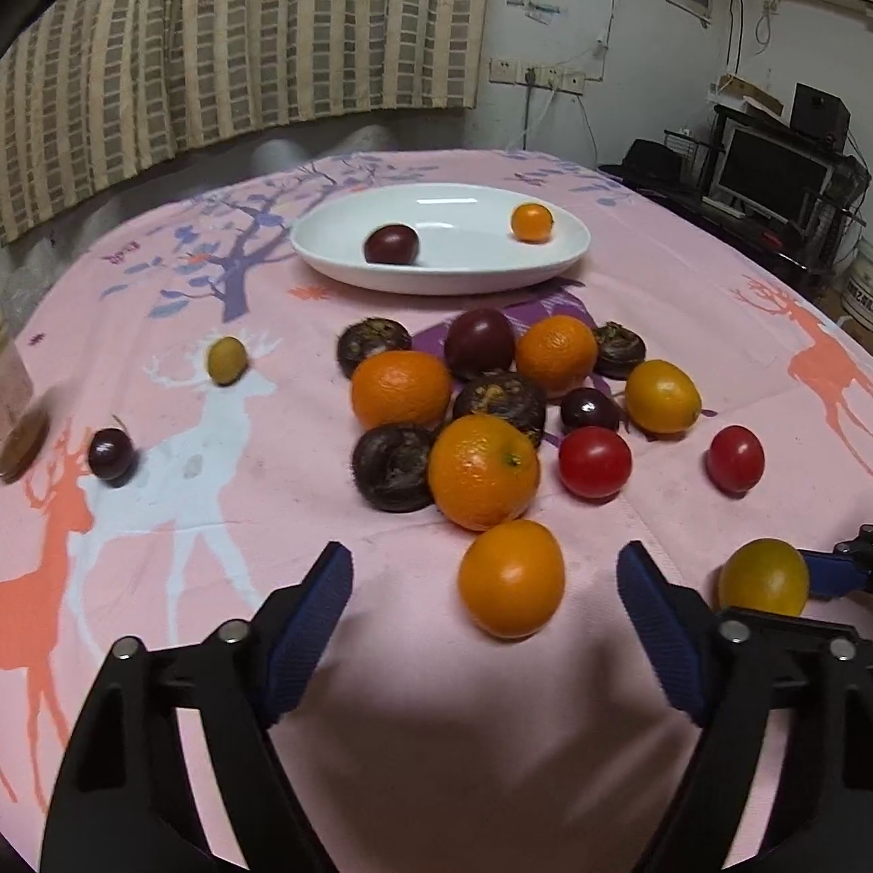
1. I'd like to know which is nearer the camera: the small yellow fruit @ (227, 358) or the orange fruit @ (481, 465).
I'd say the orange fruit.
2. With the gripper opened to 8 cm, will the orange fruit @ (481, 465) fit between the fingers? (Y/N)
Y
